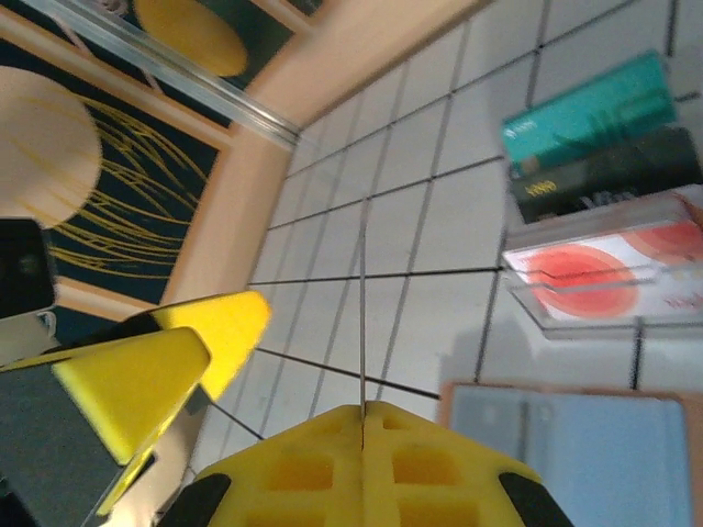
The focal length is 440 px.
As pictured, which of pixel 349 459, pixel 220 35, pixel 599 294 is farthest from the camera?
pixel 220 35

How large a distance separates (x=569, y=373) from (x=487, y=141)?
0.216 metres

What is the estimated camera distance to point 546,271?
0.236m

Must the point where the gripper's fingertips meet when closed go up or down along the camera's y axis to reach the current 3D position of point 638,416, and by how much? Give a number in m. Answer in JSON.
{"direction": "down", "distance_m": 0.039}

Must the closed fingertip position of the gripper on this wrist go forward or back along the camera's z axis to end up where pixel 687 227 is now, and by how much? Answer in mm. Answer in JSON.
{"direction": "forward", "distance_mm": 85}

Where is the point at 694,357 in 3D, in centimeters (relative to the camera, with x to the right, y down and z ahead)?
(16.4, 4.3, 20.5)

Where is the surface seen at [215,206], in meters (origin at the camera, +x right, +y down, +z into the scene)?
(-0.251, -0.113, 0.803)

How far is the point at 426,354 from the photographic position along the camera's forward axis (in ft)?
1.143

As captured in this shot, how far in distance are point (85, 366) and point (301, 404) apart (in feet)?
1.224

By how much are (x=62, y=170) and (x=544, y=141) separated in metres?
0.711

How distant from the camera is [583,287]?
0.229 m

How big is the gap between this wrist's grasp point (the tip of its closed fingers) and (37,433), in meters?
0.093

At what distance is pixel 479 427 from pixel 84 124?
739mm

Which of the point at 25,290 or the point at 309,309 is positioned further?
the point at 309,309

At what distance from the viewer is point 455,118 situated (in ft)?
1.409

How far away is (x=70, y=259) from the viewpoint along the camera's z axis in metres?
0.673

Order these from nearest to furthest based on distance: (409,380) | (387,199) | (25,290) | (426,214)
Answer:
(25,290)
(409,380)
(426,214)
(387,199)

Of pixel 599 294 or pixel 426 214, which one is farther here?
pixel 426 214

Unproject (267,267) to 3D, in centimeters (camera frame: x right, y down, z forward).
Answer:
(-13.5, -0.1, 70.0)

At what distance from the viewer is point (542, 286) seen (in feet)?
0.802

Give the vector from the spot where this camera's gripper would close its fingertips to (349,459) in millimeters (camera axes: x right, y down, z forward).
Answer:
(-2, -5, -26)

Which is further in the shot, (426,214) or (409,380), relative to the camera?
(426,214)

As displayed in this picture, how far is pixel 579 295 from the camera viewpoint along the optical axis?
0.234 meters

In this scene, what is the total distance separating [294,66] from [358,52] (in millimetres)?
125

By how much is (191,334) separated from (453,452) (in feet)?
0.329

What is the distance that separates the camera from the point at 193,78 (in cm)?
76.8

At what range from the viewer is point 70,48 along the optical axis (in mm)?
687
